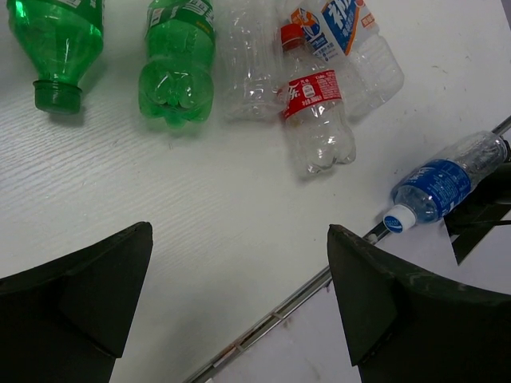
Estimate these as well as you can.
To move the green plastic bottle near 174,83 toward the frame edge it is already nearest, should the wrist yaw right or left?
Right
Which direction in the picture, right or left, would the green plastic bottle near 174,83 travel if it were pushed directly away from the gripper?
Left
